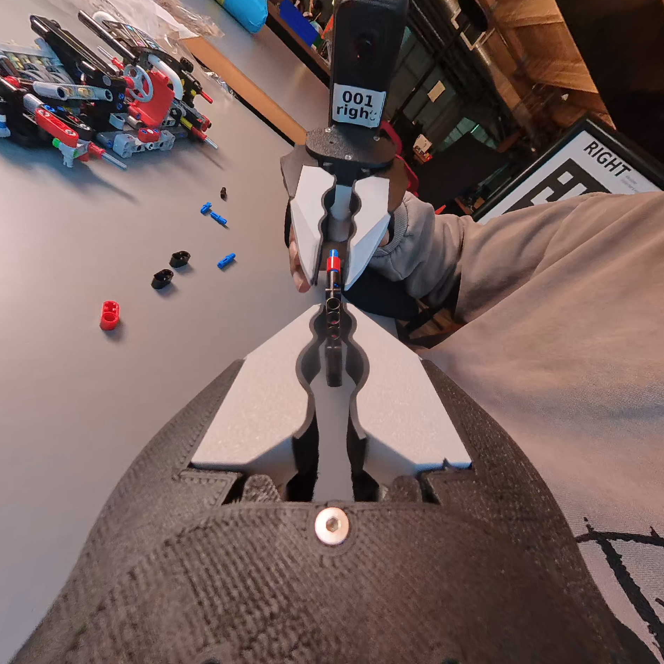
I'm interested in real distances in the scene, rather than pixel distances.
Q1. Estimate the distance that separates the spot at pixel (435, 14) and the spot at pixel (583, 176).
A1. Roughly 590.6 cm.

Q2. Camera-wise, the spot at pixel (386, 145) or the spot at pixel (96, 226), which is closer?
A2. The nearer one is the spot at pixel (96, 226).

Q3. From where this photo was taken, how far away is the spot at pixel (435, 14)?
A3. Roughly 426.8 cm from the viewpoint.

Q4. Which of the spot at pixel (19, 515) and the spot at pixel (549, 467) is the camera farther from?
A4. The spot at pixel (549, 467) is more distant.

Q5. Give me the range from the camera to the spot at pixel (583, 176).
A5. 57.2 cm from the camera.

